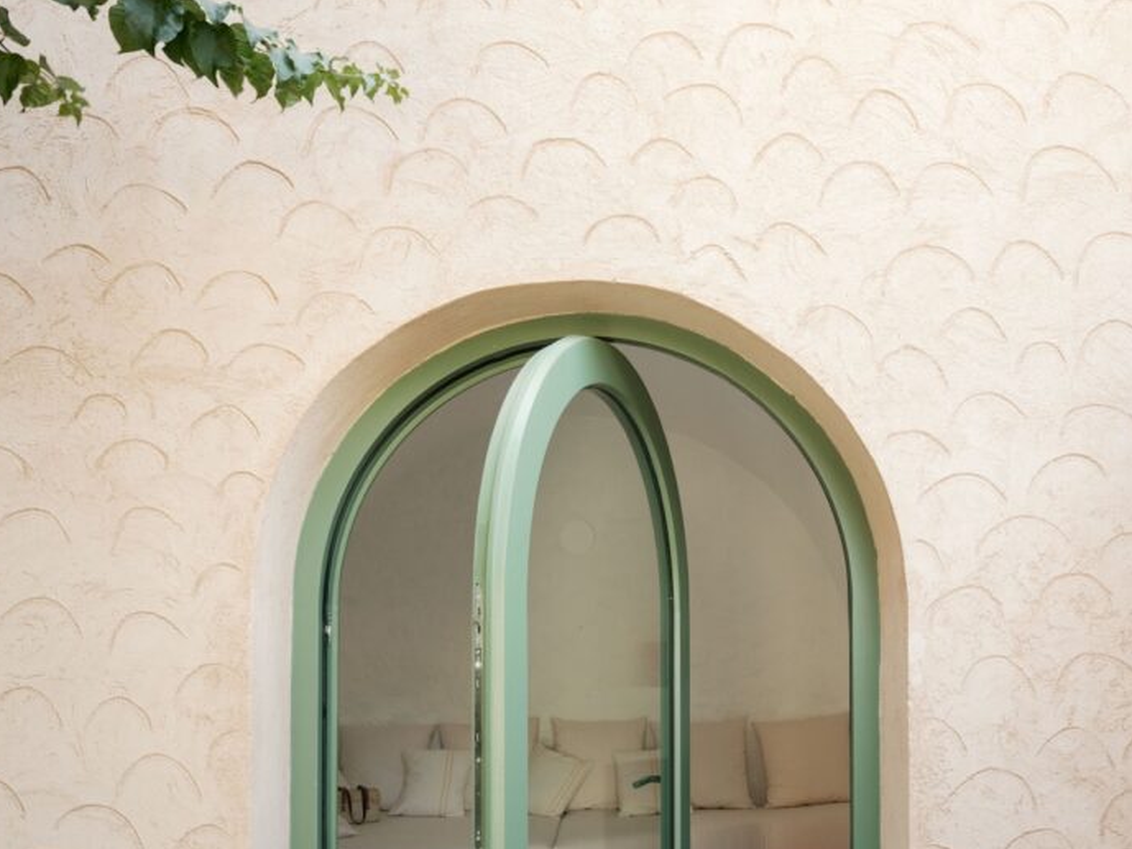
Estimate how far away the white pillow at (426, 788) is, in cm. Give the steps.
Edges: (390, 810), (468, 809)
Real size ~ 33.1 cm
Size in the image = sqrt((468 - 390)**2 + (810 - 809)**2) = 78 px
Focal length ~ 1050 px
Depth = focal length * real size / size in the image = 1050 * 33.1 / 78 = 445.6 cm
